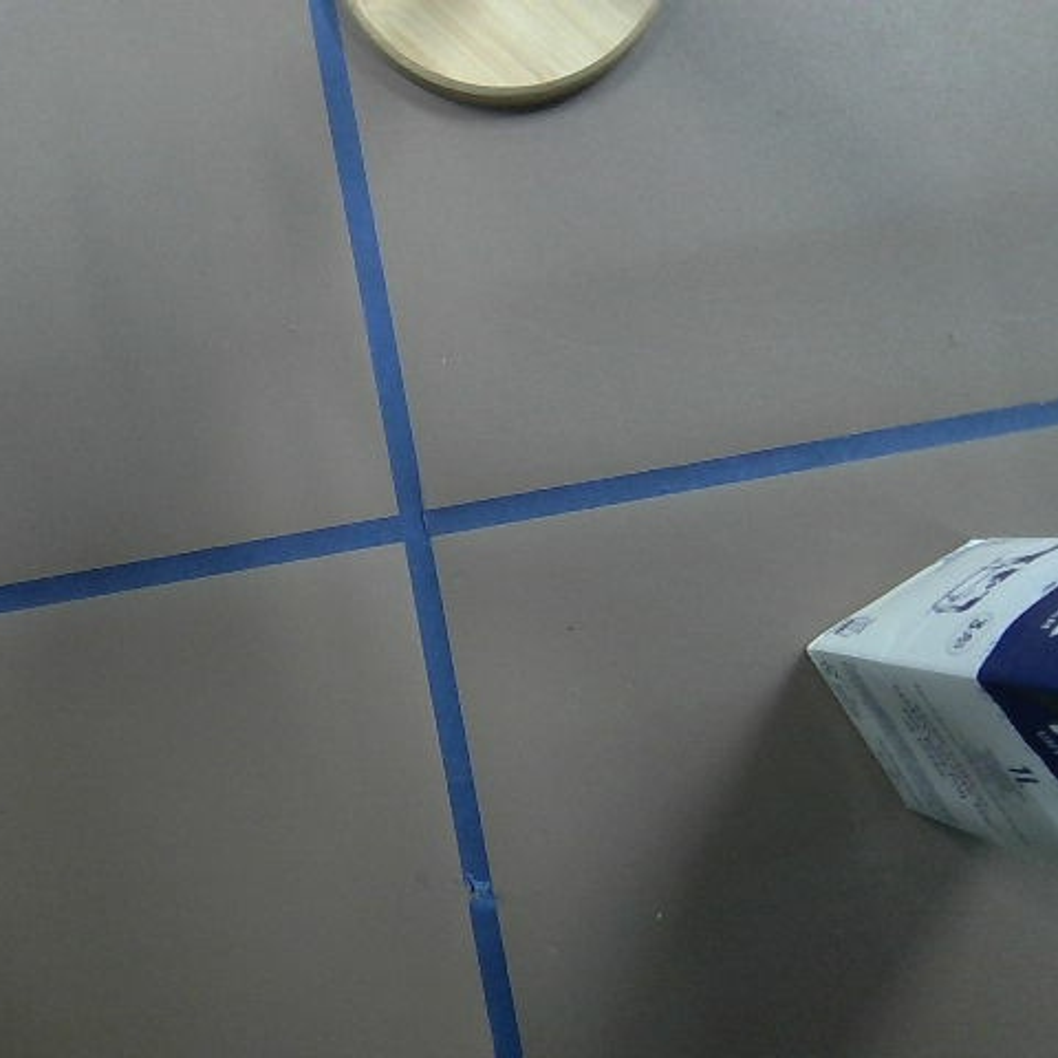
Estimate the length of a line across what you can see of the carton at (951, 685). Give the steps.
True size ≈ 9.0 cm
Edges: (951, 554), (951, 825)
Size in pixels = 825 - 554 = 271 px
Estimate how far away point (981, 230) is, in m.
0.372
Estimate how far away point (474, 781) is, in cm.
36.8
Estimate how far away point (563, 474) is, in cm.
37.0
